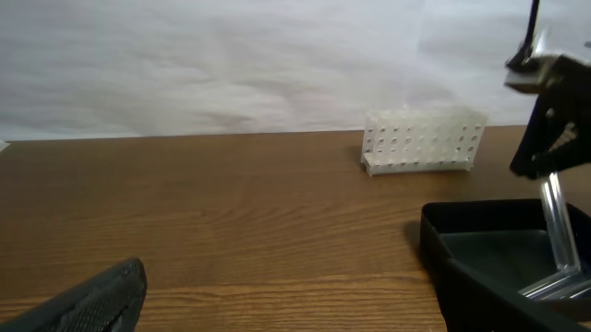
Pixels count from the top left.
deeper object, the white perforated rack at <424, 141> vs the black tray at <480, 254>:
The white perforated rack
farther from lens, the spot at <401, 101> or the test tube at <557, 221>:
The spot at <401, 101>
d(the black tray at <480, 254>, the white perforated rack at <424, 141>):
19.1 centimetres
